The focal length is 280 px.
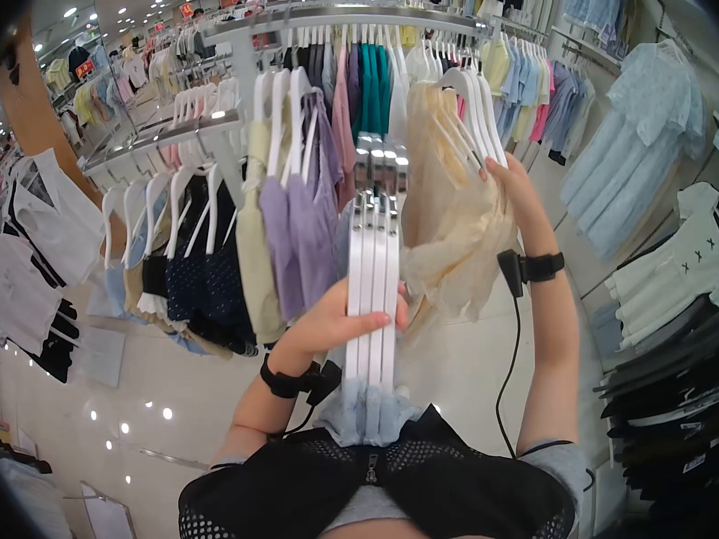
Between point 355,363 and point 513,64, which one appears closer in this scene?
point 355,363

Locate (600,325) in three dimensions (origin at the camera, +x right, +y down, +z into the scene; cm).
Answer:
(142.3, 35.0, 114.4)

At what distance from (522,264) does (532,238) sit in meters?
0.04

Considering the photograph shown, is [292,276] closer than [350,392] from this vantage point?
No

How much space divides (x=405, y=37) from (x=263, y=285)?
3.46 meters

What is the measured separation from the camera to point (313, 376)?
33.1 centimetres

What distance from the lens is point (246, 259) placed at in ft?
1.15

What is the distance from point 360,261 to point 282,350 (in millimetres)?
136

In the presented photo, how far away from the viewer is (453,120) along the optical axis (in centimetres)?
51.0

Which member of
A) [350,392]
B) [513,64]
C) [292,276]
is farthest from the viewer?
[513,64]

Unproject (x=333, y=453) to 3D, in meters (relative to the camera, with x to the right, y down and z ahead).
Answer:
(-0.028, 0.192, 0.241)

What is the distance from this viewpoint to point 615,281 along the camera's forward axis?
900mm

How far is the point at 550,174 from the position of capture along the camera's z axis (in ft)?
5.13

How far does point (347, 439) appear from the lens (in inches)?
10.40

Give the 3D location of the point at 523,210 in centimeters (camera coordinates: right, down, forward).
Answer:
(22.0, -7.7, 31.8)

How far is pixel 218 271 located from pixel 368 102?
21.98 inches

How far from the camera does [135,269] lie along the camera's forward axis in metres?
0.46

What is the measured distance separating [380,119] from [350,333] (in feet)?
2.03

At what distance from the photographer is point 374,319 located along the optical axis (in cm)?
26.2

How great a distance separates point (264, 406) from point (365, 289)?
20.9cm

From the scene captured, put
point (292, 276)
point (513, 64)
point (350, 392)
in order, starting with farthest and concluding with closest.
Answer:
point (513, 64), point (292, 276), point (350, 392)

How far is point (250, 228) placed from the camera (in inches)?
12.96
